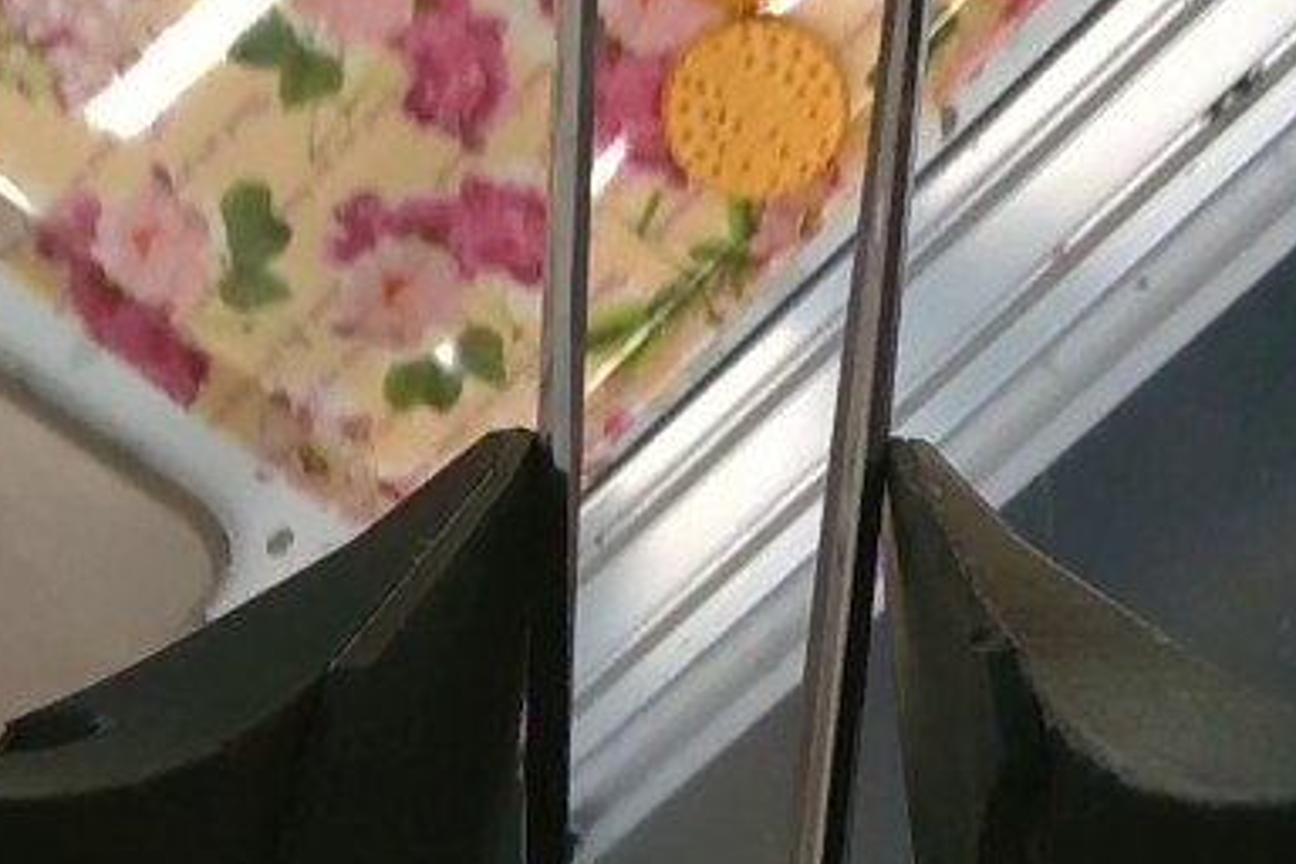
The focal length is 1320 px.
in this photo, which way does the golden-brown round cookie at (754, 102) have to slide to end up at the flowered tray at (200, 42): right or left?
left
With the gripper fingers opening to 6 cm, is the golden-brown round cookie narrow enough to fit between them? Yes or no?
yes
